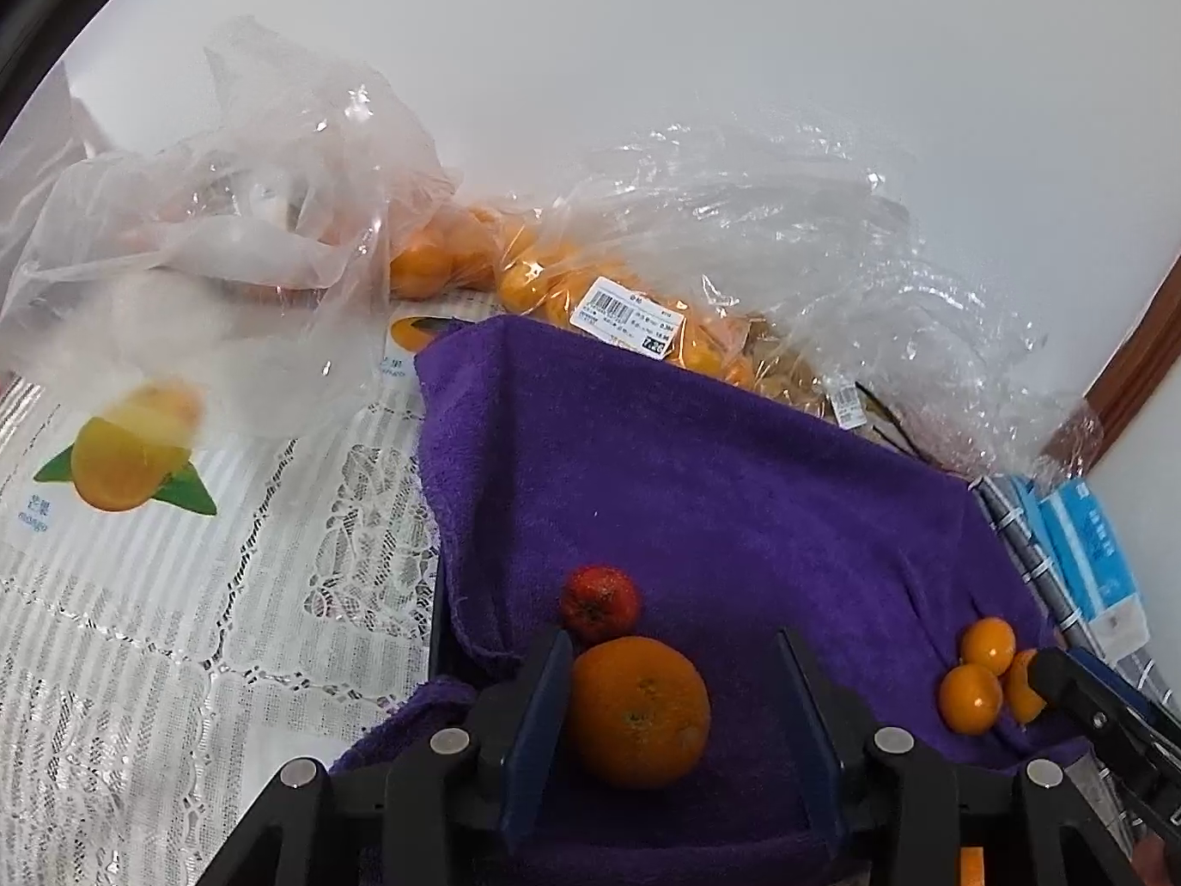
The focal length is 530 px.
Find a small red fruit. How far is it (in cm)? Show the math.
Position in the image: (600, 601)
Opposite edges: (561, 613), (638, 592)
Apparent size = √((638 - 561)² + (613 - 592)²) = 80 px
Real size ≈ 2.4 cm
Depth = focal length · real size / apparent size = 530 · 2.4 / 80 = 15.9 cm
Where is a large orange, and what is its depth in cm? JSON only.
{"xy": [638, 717], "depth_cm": 11.8}
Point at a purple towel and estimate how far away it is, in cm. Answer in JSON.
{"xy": [748, 519], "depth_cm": 24.2}
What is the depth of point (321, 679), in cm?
11.4
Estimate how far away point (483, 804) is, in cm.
6.6
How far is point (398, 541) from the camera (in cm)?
15.5
